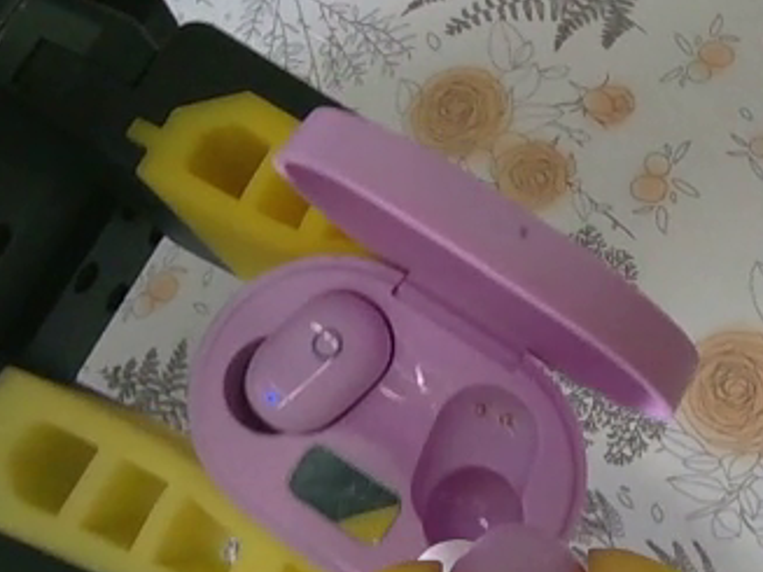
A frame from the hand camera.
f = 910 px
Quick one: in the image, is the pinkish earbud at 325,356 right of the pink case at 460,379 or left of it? left
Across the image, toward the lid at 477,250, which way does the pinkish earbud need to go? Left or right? right
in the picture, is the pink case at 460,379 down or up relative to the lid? down
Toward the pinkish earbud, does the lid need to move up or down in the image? down
